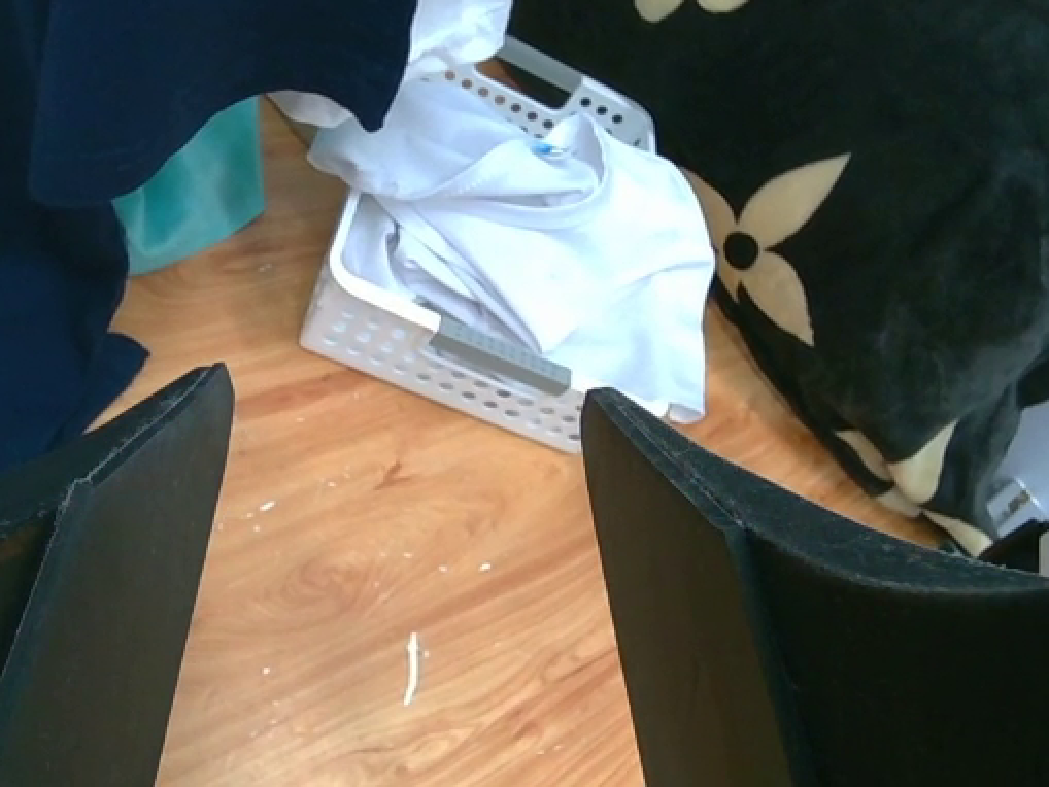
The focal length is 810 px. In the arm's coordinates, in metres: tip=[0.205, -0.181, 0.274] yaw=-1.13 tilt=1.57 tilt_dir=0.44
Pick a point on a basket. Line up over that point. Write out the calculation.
Basket: pixel (361, 324)
Going straight down, the gripper lands at: (153, 710)
Error right in the image ≈ 0.061 m
Error up in the image ≈ 0.186 m
Image right, in the arm's axes = (cos(yaw), sin(yaw)) = (cos(-1.13), sin(-1.13)) = (0.427, -0.904)
Image up, in the arm's axes = (-sin(yaw), cos(yaw)) = (0.904, 0.427)
Move = error right × image right + error up × image up = 0.061 × (0.427, -0.904) + 0.186 × (0.904, 0.427) = (0.194, 0.024) m
Goal = tip + move = (0.205, -0.181) + (0.194, 0.024) = (0.399, -0.157) m
Distance to move = √(0.194² + 0.024²) = 0.195 m
Already lined up (within 0.02 m)? 0.195 ≥ 0.02, so no
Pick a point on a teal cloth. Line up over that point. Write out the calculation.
Teal cloth: pixel (205, 194)
Going straight down, the gripper lands at: (153, 710)
Error right in the image ≈ -0.034 m (measured in the arm's xy plane; from this camera angle, the point appears right of the landing spot)
Error up in the image ≈ 0.280 m
Image right, in the arm's axes = (cos(yaw), sin(yaw)) = (cos(-1.13), sin(-1.13)) = (0.427, -0.904)
Image up, in the arm's axes = (-sin(yaw), cos(yaw)) = (0.904, 0.427)
Move = error right × image right + error up × image up = -0.034 × (0.427, -0.904) + 0.280 × (0.904, 0.427) = (0.239, 0.150) m
Goal = tip + move = (0.205, -0.181) + (0.239, 0.150) = (0.444, -0.031) m
Distance to move = √(0.239² + 0.150²) = 0.282 m
Already lined up (within 0.02 m)? 0.282 ≥ 0.02, so no
